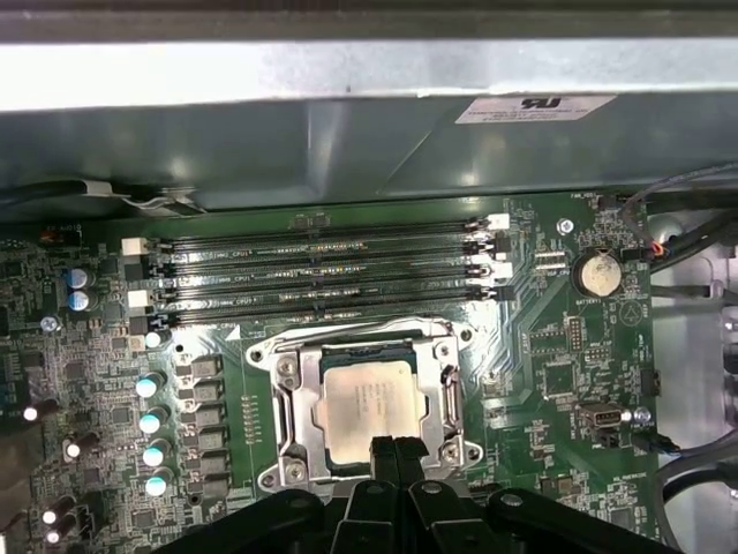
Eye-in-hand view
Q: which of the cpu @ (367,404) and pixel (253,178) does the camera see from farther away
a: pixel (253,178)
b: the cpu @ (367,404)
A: b
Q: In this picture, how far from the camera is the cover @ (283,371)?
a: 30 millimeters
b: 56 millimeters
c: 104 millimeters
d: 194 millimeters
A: d
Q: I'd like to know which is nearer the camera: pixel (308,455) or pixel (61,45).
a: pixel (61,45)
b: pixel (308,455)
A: a
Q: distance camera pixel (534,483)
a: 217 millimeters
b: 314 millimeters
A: a
